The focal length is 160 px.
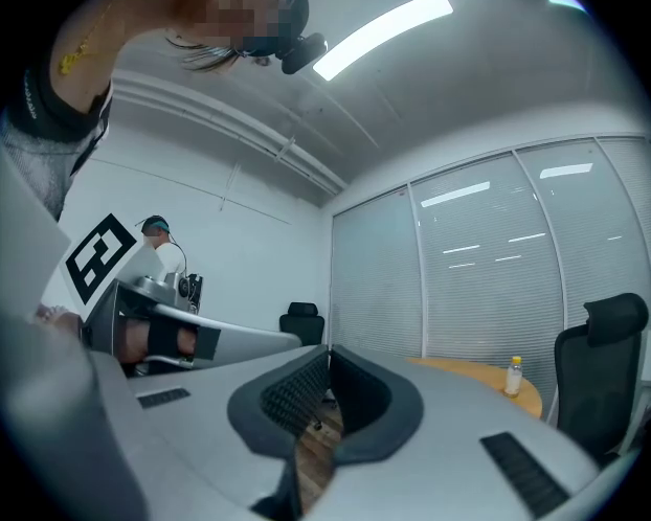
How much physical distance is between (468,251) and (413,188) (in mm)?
841

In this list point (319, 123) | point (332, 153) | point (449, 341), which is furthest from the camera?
point (332, 153)

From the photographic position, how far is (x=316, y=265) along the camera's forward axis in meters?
2.19

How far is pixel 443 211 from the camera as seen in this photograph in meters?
1.18

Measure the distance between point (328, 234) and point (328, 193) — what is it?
2.569ft

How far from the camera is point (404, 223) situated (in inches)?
57.28

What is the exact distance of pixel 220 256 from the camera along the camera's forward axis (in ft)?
4.60

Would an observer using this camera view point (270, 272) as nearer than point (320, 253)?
Yes

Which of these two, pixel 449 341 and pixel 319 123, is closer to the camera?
pixel 449 341

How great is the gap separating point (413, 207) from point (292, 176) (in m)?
1.75

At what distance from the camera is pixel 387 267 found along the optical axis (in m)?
1.49

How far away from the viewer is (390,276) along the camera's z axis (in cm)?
144.5

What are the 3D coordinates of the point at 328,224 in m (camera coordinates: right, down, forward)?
(0.038, -0.530, 2.270)

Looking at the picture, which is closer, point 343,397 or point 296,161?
point 343,397

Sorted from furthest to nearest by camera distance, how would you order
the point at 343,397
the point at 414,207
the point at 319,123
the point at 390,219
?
the point at 319,123
the point at 390,219
the point at 414,207
the point at 343,397

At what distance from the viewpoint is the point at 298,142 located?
6.669 ft

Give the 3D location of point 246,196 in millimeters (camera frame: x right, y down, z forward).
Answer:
(-932, -763, 1678)

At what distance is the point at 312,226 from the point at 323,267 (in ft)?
2.08

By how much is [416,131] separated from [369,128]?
66.6cm

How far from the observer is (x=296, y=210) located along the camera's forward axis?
6.999ft

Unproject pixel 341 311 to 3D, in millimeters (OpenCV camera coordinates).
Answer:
(187, 587, 1754)

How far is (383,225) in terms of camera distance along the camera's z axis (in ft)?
5.36

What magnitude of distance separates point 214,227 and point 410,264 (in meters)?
1.95
